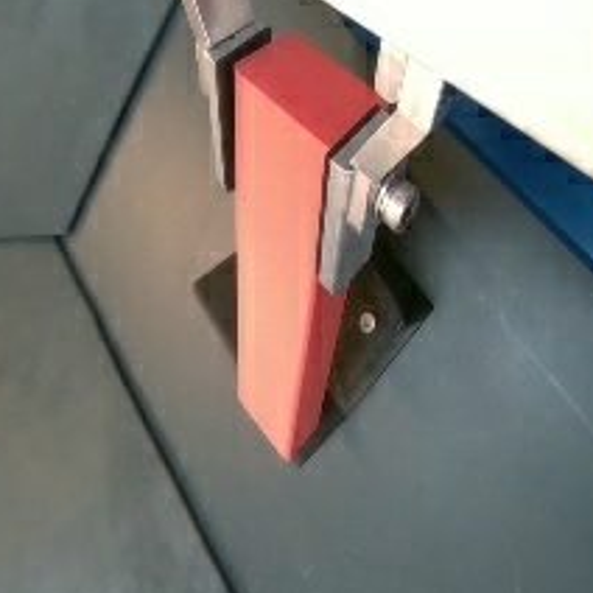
Operator: At what distance from the camera does pixel <281, 502> appear, in mm? No need to be exact. Number only.
Robot: 322
Operator: At what distance from the camera does pixel <253, 166> appear, in mm? No need to be exact. Number only.
Robot: 135
Operator: At what distance from the camera does pixel <219, 48> appear, in mm? No need to be exact. Number only.
Robot: 123
Operator: At what distance from the camera does pixel <107, 146> appear, in mm? No need to be exact. Number only.
Robot: 392
Operator: At what distance from the camera does pixel <6, 423> appear, in mm? No need to be exact. Number only.
Robot: 355
Operator: At what distance from the camera does pixel <552, 356> appear, in mm? No need to be exact. Number only.
Robot: 242
